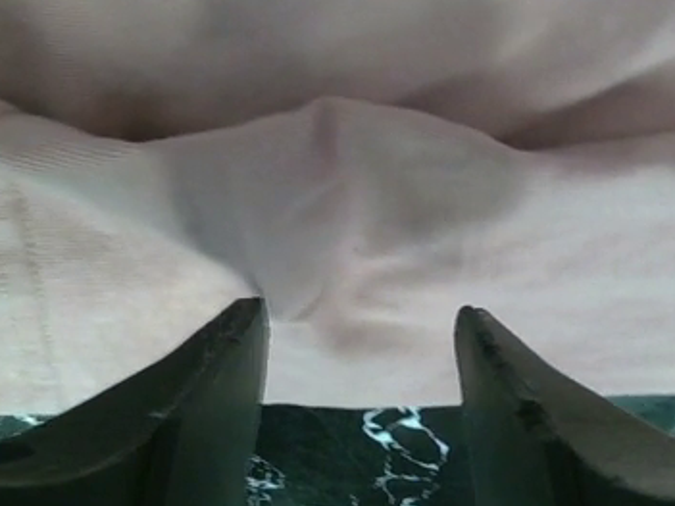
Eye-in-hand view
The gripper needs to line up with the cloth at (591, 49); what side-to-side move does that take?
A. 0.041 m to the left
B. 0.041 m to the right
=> B.
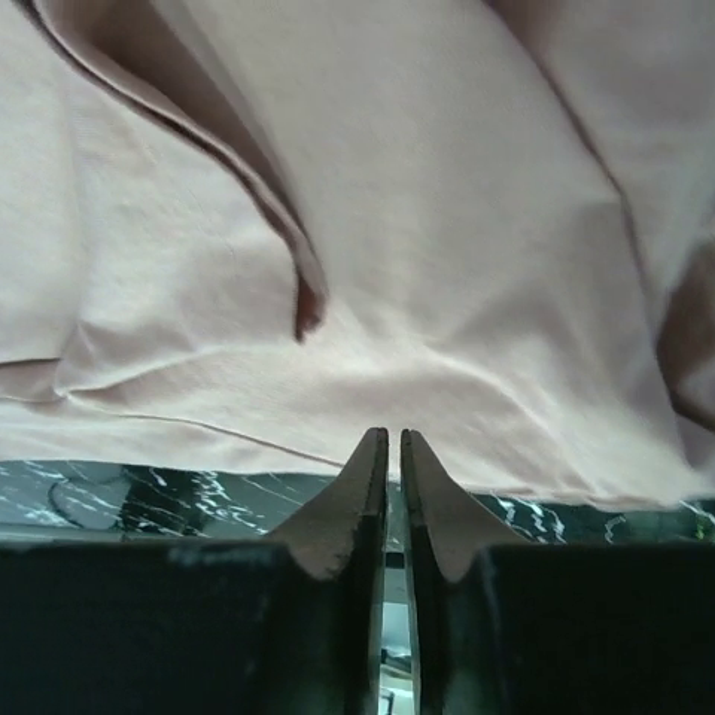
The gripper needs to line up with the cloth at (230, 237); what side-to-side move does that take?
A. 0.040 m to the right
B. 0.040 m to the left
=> B.
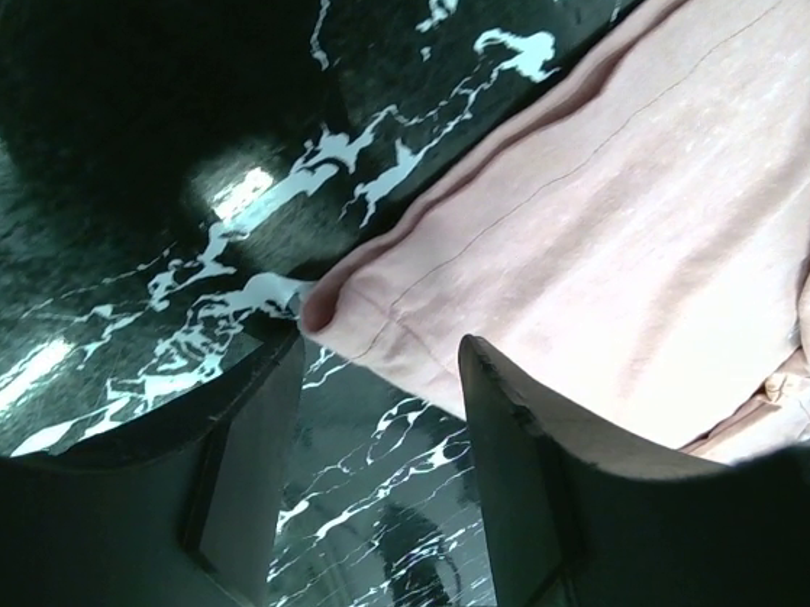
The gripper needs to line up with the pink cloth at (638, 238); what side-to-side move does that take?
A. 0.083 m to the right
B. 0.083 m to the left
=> A.
